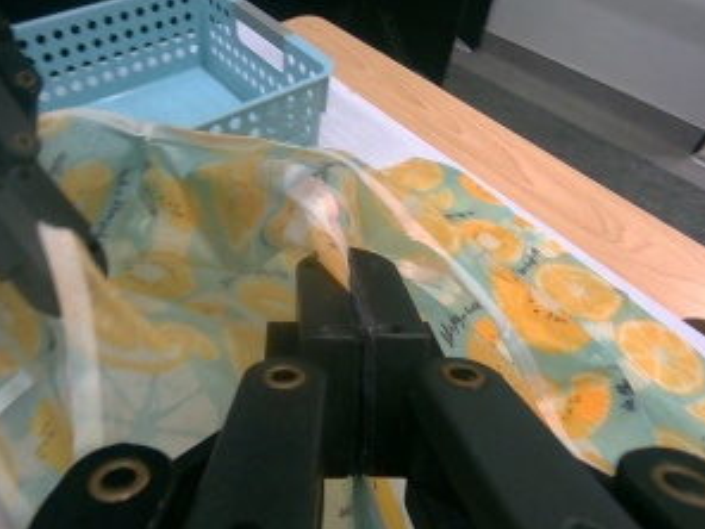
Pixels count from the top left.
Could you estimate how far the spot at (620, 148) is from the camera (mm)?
1513 millimeters

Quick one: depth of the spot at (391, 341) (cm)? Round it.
8 centimeters

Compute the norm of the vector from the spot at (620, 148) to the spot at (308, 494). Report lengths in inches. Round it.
66 inches

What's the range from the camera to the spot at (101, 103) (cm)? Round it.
46 centimeters

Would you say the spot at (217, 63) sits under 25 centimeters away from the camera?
nope

